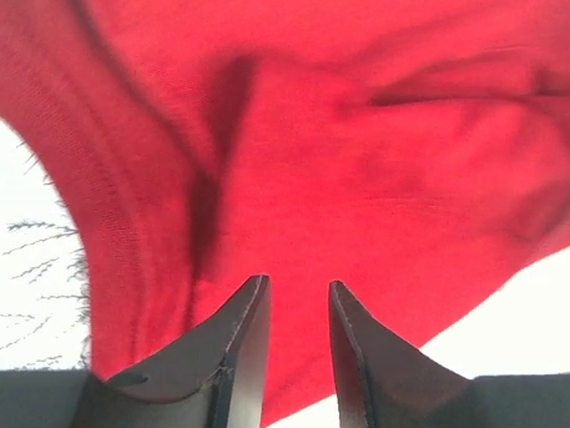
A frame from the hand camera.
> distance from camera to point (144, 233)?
Estimated at 18.1 centimetres.
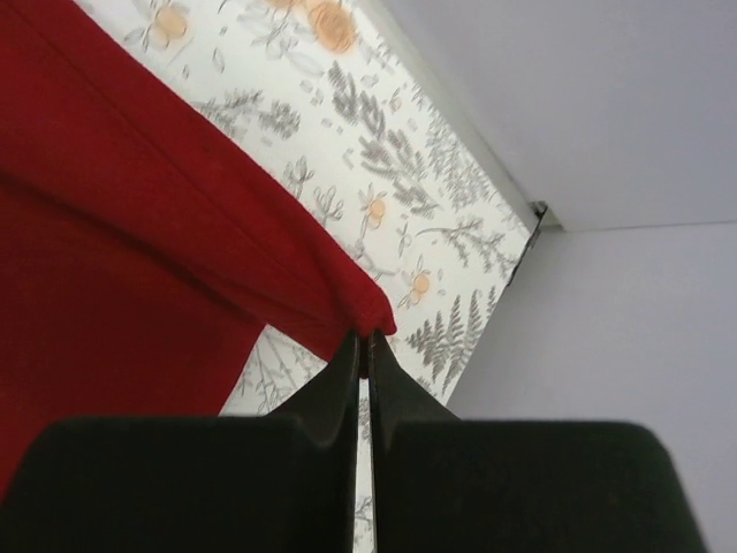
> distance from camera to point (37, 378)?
Estimated at 16.7 centimetres.
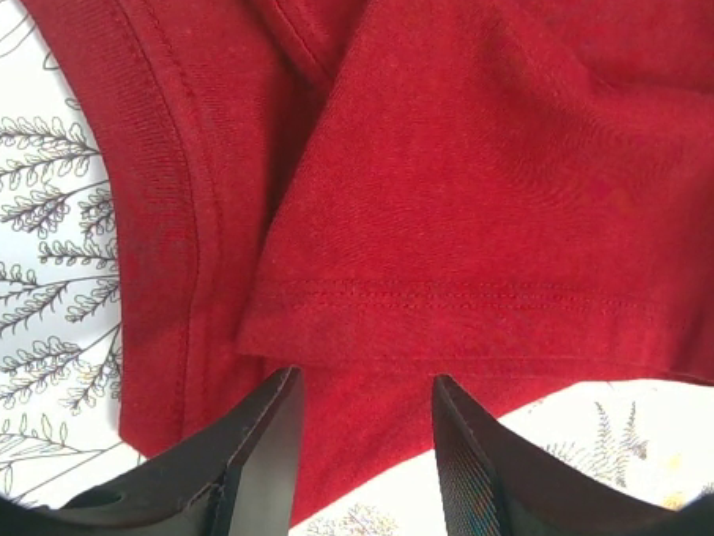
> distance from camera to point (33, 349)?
Estimated at 16.2 centimetres.
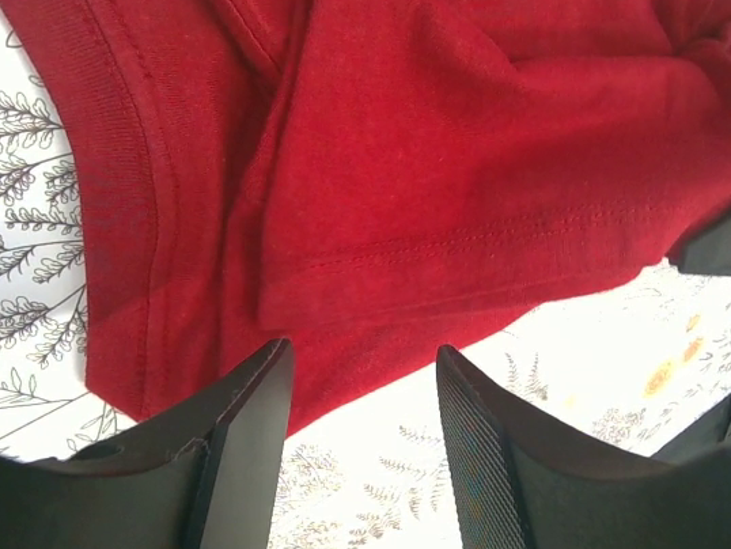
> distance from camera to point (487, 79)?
Estimated at 17.1 centimetres.
